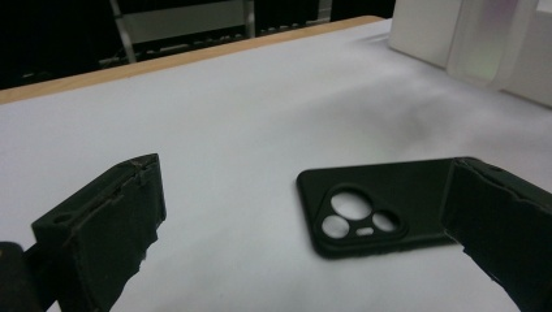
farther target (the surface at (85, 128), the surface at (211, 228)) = surface at (85, 128)
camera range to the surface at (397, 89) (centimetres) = 36.2
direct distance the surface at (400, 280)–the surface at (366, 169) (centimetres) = 8.8
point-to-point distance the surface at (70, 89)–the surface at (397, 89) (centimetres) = 43.4
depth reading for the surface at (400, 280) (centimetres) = 17.0
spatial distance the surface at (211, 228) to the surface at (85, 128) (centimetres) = 18.9
